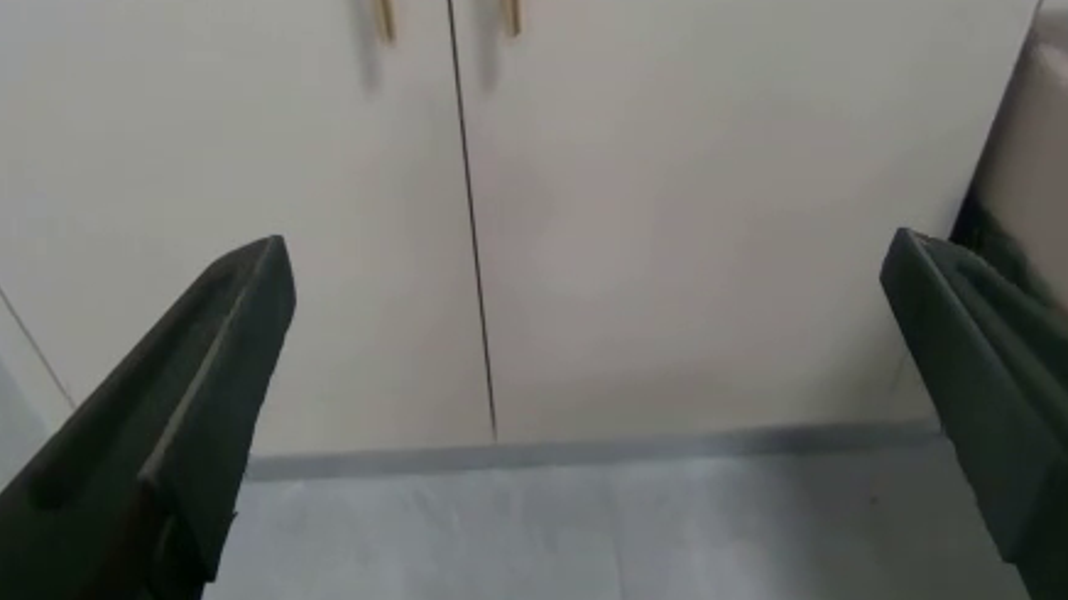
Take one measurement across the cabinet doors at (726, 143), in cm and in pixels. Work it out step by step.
Actual span ≈ 39.7 cm
Opposite edges: (469, 143), (981, 143)
Apparent span = 981 - 469 = 512 px
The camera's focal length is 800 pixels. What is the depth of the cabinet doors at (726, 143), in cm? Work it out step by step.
Depth = focal length · actual span / apparent span = 800 · 39.7 / 512 = 62.0 cm
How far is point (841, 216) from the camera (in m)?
0.664
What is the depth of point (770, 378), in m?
0.794
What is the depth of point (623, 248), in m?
0.675
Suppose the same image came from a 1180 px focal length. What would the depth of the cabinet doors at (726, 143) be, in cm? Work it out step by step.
Depth = focal length · actual span / apparent span = 1180 · 39.7 / 512 = 91.5 cm
